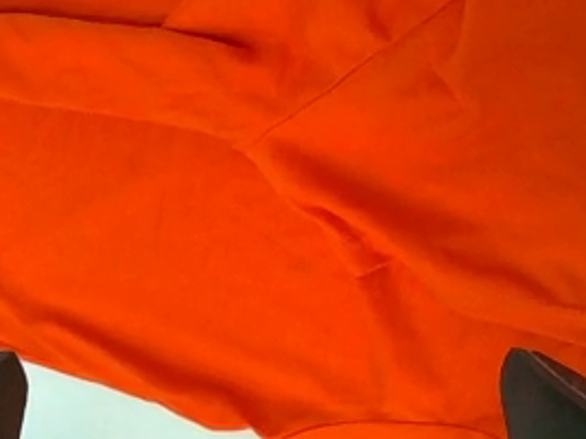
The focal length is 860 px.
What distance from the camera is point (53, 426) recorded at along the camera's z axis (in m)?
0.616

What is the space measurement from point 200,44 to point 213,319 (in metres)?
0.161

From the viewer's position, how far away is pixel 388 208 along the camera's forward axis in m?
0.400

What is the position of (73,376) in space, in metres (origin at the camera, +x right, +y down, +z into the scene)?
(-0.152, 0.109, 0.580)

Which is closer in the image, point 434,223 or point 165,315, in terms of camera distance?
point 434,223

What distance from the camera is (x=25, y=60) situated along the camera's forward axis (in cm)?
48.9

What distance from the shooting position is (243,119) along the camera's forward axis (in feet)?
1.387

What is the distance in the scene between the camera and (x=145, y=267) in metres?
0.518

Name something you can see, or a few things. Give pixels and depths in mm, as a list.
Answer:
- orange t-shirt (287,151): 412 mm

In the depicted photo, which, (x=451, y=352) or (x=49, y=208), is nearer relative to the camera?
(x=451, y=352)

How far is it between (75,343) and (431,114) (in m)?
0.302

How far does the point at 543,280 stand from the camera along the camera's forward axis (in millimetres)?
371

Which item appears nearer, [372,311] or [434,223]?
[434,223]

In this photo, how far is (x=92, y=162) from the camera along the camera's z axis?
0.520 meters

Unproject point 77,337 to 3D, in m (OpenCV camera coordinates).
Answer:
(-0.143, 0.078, 0.557)

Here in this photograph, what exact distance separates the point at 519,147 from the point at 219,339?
216 millimetres

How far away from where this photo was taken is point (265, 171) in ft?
1.371

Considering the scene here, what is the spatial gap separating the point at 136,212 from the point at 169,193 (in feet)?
0.101
